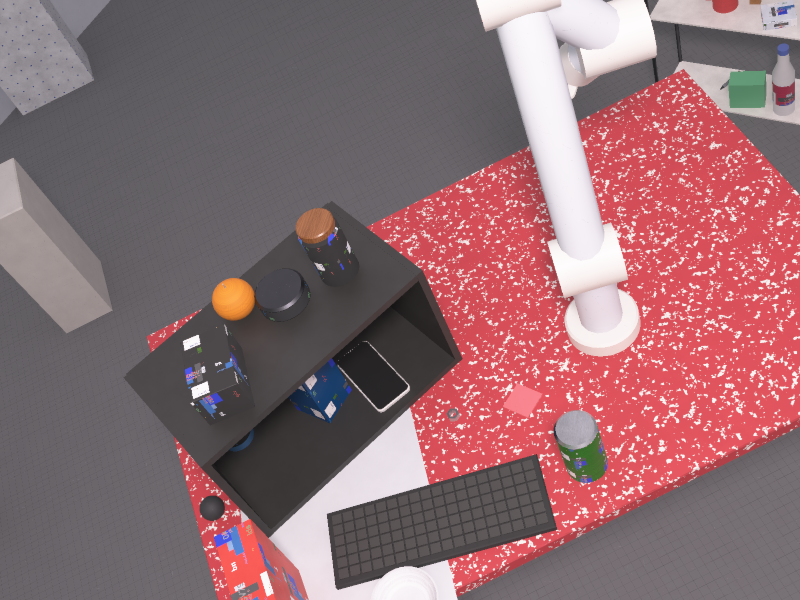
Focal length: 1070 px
Let me know the depth of the spot at column 316, row 490. Answer: 1.80 m.
between the can at column 581, row 446 and the phone at column 373, row 376 which is further from camera Answer: The phone.
what's the real distance the can at column 581, row 446 to the phone at column 373, row 376 Answer: 0.44 m.
Report the depth value at the keyboard at column 440, row 521. Answer: 1.69 m.
